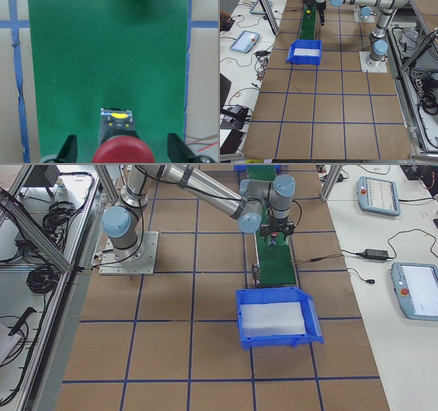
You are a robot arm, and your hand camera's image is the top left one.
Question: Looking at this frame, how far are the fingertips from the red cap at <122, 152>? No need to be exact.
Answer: roughly 4 centimeters

